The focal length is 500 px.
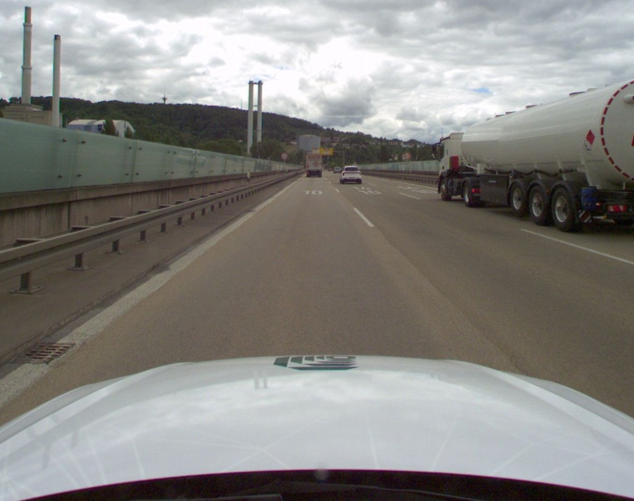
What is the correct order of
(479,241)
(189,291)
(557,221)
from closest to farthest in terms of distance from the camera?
(189,291), (479,241), (557,221)

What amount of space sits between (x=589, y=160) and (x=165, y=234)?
9415 mm

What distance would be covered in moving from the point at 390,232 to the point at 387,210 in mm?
6064

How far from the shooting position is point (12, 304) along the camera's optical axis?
5.34 m

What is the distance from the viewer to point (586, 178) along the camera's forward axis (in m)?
11.7

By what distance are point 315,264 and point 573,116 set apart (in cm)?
750

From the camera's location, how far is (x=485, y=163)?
16908mm

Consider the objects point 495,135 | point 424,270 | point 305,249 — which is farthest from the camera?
point 495,135

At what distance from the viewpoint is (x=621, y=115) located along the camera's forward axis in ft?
31.5

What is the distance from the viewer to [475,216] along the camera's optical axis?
51.5 ft

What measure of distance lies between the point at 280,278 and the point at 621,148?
748cm

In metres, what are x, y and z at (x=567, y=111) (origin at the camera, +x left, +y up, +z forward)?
(-6.00, 3.27, 11.70)

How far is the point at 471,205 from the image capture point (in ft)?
61.4

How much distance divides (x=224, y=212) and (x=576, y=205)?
10.3 metres

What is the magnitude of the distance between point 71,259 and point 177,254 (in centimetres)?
185

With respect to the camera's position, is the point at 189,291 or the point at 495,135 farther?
the point at 495,135

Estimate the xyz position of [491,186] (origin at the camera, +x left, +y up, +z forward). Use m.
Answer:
(-5.76, 2.09, 16.49)

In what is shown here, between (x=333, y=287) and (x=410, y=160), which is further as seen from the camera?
(x=410, y=160)

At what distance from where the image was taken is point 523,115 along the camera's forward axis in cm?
1454

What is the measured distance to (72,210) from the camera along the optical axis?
8.77m

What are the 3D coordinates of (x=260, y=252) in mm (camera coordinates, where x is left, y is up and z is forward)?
(1016, -13, 9146)

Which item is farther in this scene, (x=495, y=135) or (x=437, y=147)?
(x=437, y=147)

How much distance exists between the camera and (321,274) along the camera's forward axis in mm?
7300
